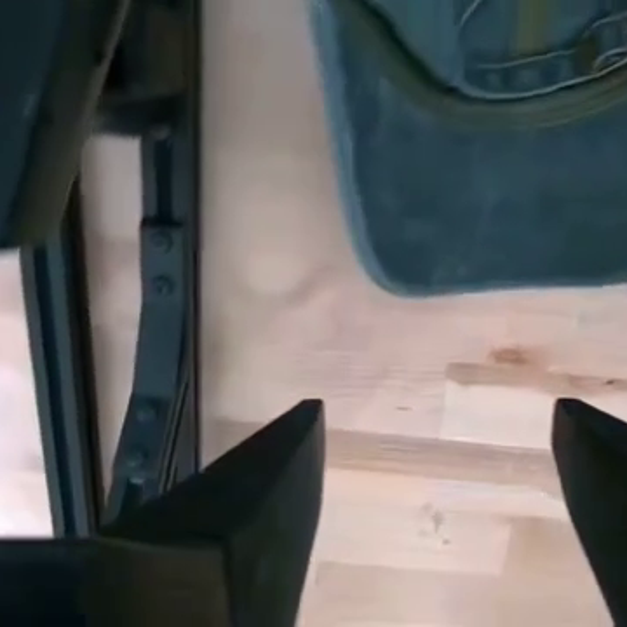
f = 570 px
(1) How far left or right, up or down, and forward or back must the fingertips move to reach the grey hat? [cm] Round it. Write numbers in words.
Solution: Right by six centimetres; up by five centimetres; forward by fifteen centimetres.
